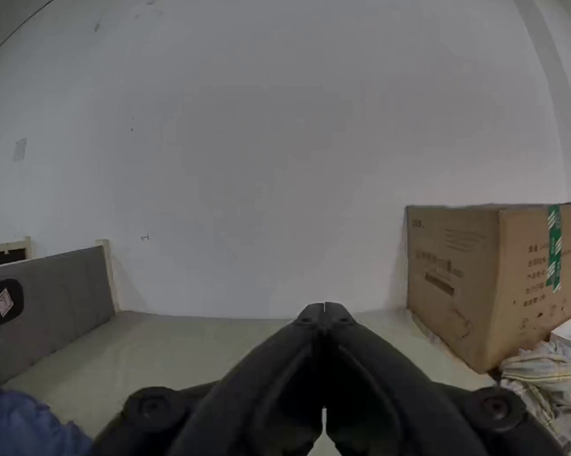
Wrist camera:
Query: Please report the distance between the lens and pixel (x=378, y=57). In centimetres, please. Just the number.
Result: 95.0
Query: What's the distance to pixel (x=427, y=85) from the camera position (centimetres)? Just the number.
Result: 94.2
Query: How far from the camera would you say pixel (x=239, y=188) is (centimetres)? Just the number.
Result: 106.5
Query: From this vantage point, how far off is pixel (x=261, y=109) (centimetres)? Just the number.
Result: 102.5
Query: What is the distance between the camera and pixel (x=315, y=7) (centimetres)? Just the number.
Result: 94.7
